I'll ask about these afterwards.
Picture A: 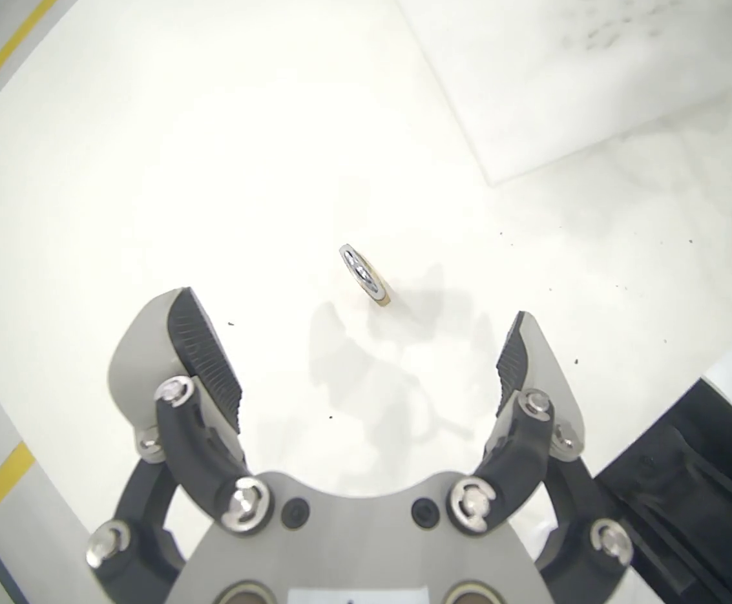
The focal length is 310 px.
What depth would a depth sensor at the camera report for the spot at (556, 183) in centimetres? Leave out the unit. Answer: 20.9
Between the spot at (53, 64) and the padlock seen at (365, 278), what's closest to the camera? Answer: padlock seen at (365, 278)
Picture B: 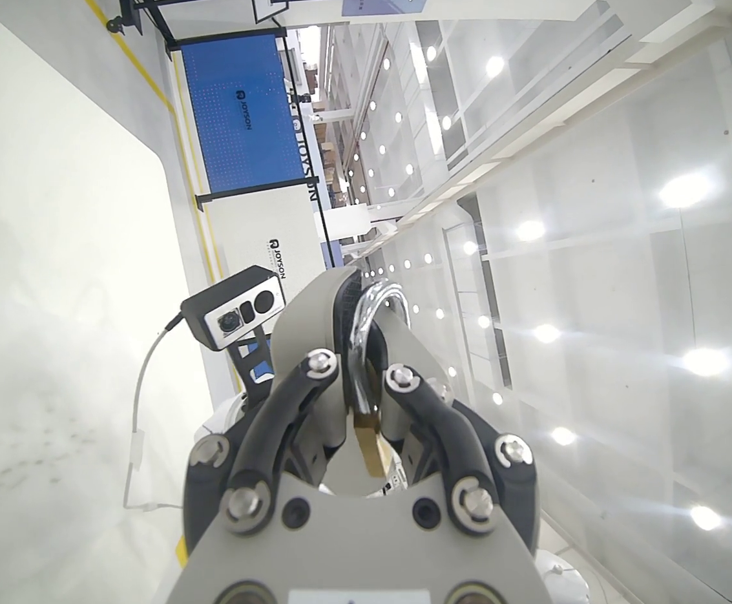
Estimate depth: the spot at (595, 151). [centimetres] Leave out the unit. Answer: 444.4
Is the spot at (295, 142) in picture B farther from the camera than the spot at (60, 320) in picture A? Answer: yes
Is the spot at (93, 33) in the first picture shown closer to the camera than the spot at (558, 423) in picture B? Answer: yes
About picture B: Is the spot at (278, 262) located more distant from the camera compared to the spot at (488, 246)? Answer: no
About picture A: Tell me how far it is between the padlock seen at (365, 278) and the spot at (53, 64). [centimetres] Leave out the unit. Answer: 36.5
